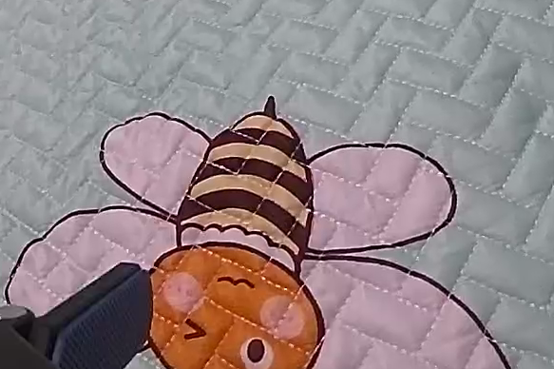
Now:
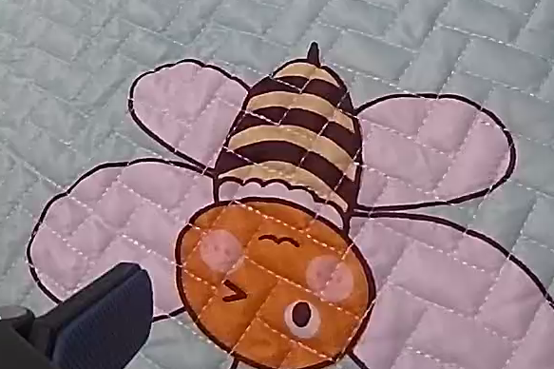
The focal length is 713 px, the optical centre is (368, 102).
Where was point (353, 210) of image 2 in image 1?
[305, 253]
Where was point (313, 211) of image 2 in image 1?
[267, 255]
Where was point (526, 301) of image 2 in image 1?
[466, 337]
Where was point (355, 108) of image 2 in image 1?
[308, 158]
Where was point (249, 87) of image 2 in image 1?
[210, 138]
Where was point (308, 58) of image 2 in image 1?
[265, 111]
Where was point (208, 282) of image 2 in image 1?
[171, 321]
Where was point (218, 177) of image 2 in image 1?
[180, 223]
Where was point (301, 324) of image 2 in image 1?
[256, 360]
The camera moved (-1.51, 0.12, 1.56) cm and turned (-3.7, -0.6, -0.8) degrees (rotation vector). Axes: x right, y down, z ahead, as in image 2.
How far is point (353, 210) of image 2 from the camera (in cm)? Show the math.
Match in image 1: (305, 253)
Lens distortion: small
Without the rotation = (305, 253) rotated by (3.7, 0.6, 0.8) degrees = (311, 205)
Disparity in x = 311 - 353 = -42 px
Pixels from centre = 311 - 368 = -57 px
Depth = (focal length * move right - pixels from centre * move ahead) / disparity = (713 * (-1.51) - (-57) * 1.56) / (-42) = (-1076.63 - (-88.92)) / (-42) = -987.71 / (-42) = 23.5 cm
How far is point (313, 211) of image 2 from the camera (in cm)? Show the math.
Match in image 1: (267, 255)
Lens distortion: small
Without the rotation = (267, 255) rotated by (3.7, 0.6, 0.8) degrees = (274, 206)
Disparity in x = 274 - 313 = -39 px
Pixels from centre = 274 - 368 = -94 px
Depth = (focal length * move right - pixels from centre * move ahead) / disparity = (713 * (-1.51) - (-94) * 1.56) / (-39) = (-1076.63 - (-146.64)) / (-39) = -929.99 / (-39) = 23.8 cm
